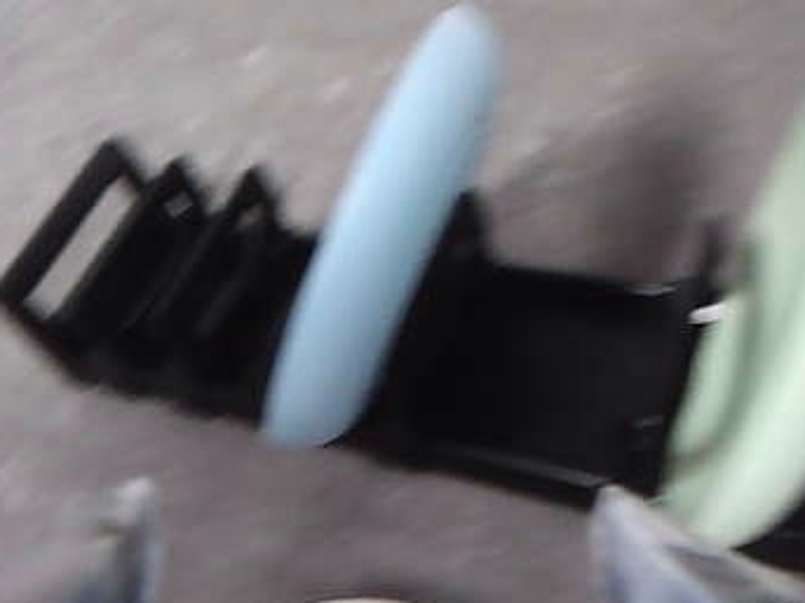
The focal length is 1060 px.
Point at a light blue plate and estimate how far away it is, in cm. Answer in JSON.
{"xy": [416, 165], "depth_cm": 34.6}
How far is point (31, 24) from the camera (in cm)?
85.1
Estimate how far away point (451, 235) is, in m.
0.47
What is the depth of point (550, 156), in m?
0.58
